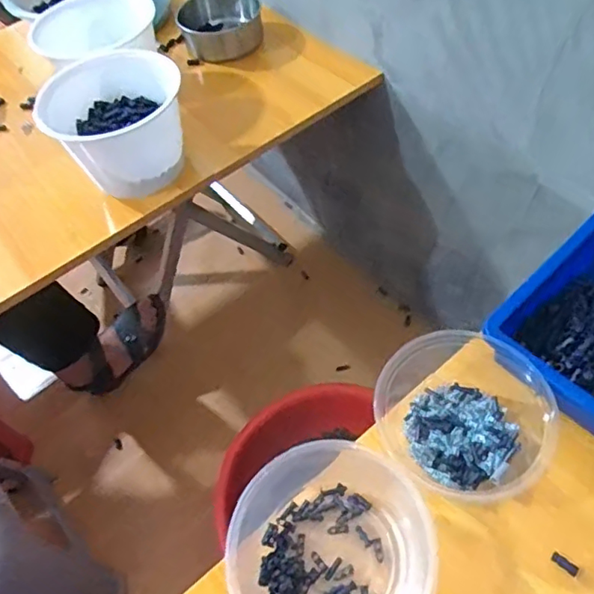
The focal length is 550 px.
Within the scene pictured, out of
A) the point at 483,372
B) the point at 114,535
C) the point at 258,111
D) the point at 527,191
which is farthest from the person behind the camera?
the point at 114,535

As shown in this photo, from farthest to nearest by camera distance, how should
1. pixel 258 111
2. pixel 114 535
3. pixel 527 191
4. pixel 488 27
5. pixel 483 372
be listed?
1. pixel 114 535
2. pixel 258 111
3. pixel 527 191
4. pixel 488 27
5. pixel 483 372

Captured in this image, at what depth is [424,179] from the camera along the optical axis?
872 mm

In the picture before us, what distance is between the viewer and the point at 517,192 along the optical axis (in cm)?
72.0

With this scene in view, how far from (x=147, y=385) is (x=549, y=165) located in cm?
87.5

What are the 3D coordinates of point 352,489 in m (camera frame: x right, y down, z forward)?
(0.046, 0.158, 0.461)

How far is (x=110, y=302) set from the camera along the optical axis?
52.14 inches

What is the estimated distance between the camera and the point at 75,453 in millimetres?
1112

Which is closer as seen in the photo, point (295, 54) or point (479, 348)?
point (479, 348)

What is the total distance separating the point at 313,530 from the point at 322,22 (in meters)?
0.725

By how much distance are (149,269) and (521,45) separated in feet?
3.420

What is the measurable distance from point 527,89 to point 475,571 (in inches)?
19.52

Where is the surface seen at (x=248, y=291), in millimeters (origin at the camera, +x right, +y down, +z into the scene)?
(-109, -14, 1248)

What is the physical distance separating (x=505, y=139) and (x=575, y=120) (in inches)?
4.10

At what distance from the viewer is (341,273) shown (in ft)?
3.950

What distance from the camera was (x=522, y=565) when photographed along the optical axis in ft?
1.379

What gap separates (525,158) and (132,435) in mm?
877

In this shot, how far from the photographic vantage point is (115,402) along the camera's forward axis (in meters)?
1.156

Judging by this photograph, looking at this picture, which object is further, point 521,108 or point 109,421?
point 109,421

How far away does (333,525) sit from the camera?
450mm

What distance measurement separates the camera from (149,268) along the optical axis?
4.573ft

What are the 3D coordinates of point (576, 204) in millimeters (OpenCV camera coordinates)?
(329, -109, 633)

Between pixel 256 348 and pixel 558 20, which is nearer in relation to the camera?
pixel 558 20
